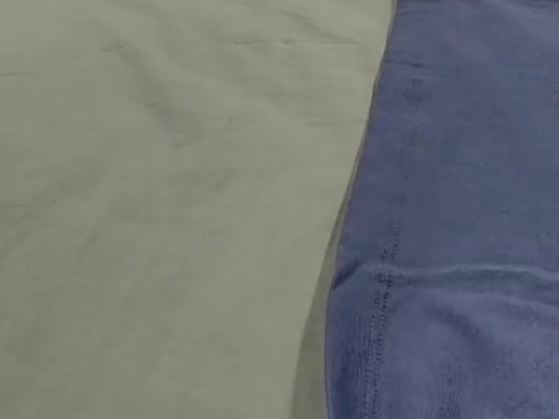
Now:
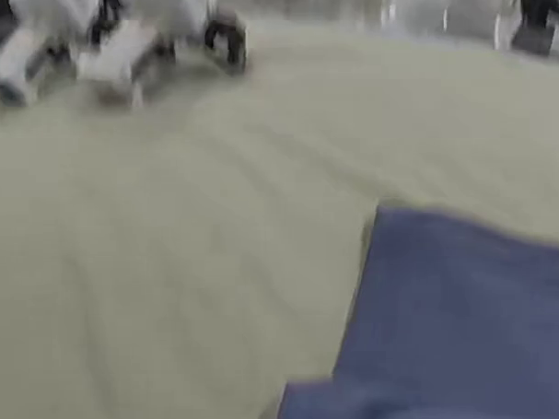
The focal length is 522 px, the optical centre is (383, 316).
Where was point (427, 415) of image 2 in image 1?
[429, 75]
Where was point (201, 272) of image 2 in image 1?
[229, 21]
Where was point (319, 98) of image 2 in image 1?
out of view
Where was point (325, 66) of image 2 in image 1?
out of view
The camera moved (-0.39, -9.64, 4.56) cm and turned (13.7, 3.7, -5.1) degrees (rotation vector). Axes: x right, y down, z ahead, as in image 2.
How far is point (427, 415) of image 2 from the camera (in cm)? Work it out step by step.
Same point in image 1: (429, 75)
Lens distortion: too large to triangulate
Depth by eye ≈ 21.1 cm
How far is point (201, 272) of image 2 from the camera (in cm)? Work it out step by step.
Same point in image 1: (229, 21)
Lens distortion: too large to triangulate
Depth by eye ≈ 26.3 cm
